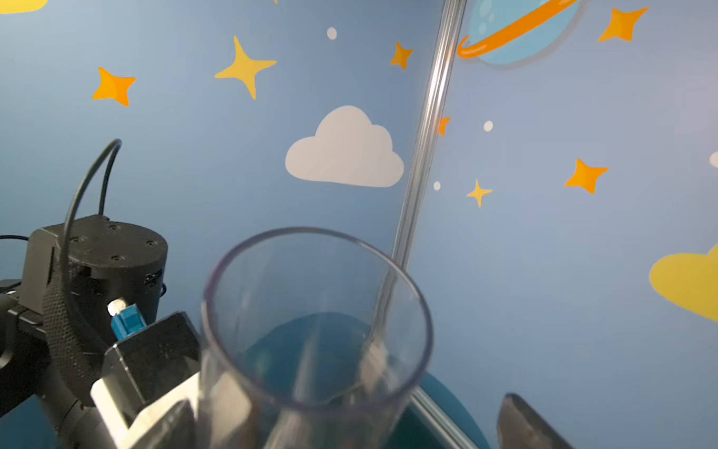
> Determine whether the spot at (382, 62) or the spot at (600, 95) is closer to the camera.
the spot at (600, 95)
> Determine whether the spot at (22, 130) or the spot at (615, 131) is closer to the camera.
the spot at (22, 130)
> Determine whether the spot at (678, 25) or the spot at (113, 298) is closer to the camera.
the spot at (113, 298)
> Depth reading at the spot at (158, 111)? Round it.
57cm
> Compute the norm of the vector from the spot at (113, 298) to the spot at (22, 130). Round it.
47cm
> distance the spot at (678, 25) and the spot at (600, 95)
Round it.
11cm
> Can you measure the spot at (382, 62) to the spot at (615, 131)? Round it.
44cm
